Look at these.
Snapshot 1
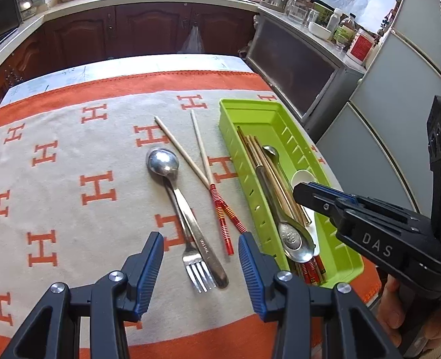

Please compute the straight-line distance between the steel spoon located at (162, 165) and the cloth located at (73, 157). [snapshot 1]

roughly 0.137 meters

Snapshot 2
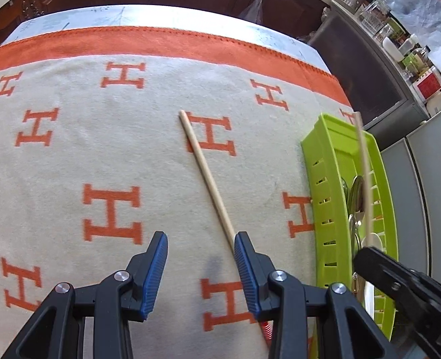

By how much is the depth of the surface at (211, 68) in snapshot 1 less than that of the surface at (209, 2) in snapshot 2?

0.196 meters

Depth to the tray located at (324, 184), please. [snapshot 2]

roughly 0.184 meters

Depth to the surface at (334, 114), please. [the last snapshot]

roughly 0.281 meters

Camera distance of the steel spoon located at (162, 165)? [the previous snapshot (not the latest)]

roughly 0.251 meters

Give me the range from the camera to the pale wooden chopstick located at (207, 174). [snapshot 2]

roughly 0.172 meters

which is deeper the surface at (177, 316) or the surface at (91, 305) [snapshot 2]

the surface at (177, 316)

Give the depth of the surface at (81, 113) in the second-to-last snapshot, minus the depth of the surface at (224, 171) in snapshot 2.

0.100 meters

